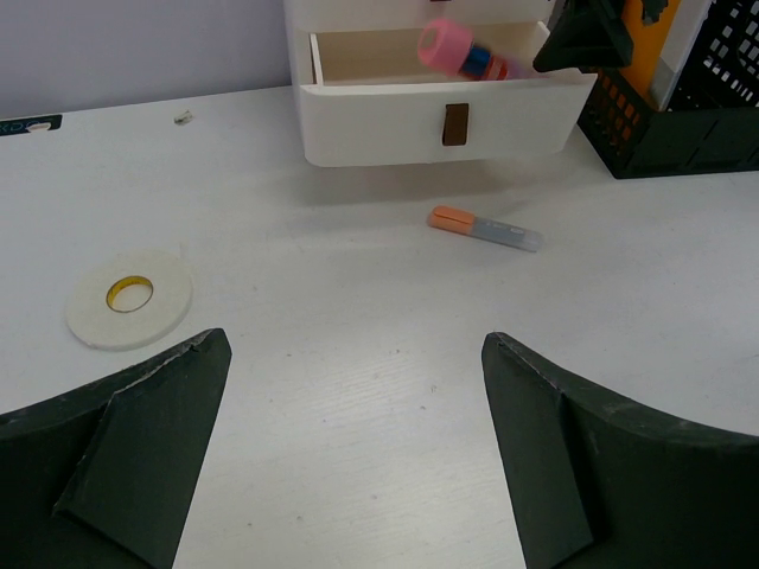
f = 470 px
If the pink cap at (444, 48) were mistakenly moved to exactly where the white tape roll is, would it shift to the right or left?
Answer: Left.
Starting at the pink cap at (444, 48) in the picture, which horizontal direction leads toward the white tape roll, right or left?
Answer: Left.
